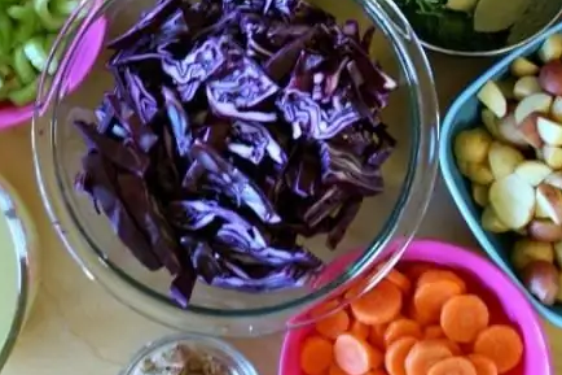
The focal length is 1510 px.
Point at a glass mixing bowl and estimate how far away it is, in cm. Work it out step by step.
Location: (374, 213)
Opposite edges: (40, 90), (434, 181)
Apparent size = √((434 - 40)² + (181 - 90)²) = 404 px
True size ≈ 21.0 cm
Depth = focal length · true size / apparent size = 1510 · 21.0 / 404 = 78.5 cm
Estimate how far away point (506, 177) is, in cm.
78.4
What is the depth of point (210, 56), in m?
0.749
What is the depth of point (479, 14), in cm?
80.0
